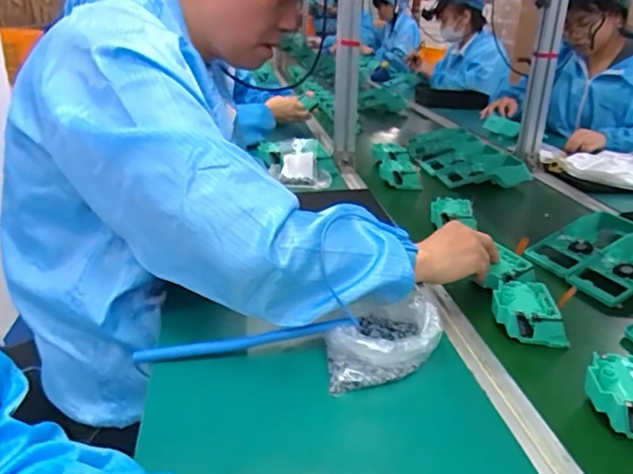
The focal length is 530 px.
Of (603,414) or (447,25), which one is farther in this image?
(447,25)

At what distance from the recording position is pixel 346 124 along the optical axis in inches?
43.80

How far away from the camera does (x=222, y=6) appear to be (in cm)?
61.8

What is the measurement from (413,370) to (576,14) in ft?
4.60

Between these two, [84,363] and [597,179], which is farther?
[597,179]

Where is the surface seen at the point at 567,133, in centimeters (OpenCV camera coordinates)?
(81.6, -33.6, 164.4)

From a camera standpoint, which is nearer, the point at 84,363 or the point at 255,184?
the point at 255,184

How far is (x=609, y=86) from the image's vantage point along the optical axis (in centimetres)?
153.6

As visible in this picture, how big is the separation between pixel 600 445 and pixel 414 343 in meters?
0.18

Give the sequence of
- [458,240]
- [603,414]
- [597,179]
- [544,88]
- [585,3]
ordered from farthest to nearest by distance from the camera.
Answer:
[585,3] > [544,88] > [597,179] > [458,240] > [603,414]

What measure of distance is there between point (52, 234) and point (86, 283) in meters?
0.07

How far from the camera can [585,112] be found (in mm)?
1590

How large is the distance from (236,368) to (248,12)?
0.40m

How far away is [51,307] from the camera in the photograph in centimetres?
62.3

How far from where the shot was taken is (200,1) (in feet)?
2.06

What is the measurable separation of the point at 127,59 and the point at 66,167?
5.08 inches

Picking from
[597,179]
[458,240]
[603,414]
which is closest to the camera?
[603,414]

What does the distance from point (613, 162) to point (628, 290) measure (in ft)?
1.97

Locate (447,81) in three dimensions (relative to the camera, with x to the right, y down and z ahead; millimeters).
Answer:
(599, -704, 2351)

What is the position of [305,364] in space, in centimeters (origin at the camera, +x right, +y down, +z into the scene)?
(-1.0, 12.7, 53.1)

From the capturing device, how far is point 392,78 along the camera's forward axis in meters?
2.73

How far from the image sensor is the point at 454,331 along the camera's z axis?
0.58 meters

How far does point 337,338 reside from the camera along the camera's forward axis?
20.23 inches
